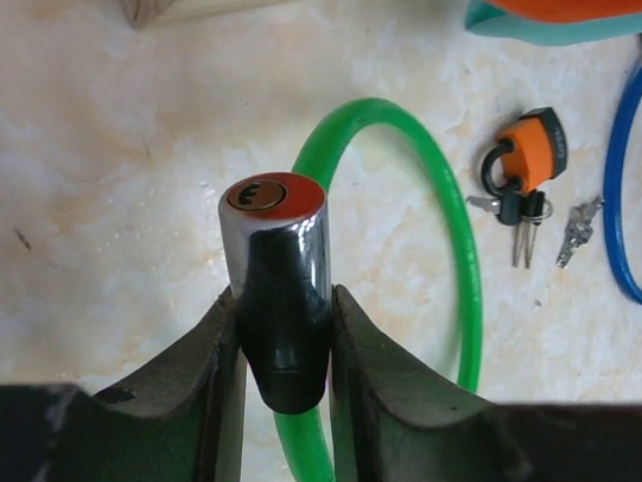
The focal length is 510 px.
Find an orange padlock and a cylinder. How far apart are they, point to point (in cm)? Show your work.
Orange padlock: pixel (529, 150), depth ~ 32.1 cm
Cylinder: pixel (271, 208), depth ~ 9.6 cm
Difference across the image ~ 16.2 cm
Depth difference = 32.1 - 9.6 = 22.5 cm
Distance = sqrt(difference across the image**2 + depth difference**2) = sqrt(16.2**2 + 22.5**2) = 27.7 cm
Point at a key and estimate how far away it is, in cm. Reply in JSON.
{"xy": [501, 205], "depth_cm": 33.2}
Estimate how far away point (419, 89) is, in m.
0.291
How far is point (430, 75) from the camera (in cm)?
29.5
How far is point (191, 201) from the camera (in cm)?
21.4
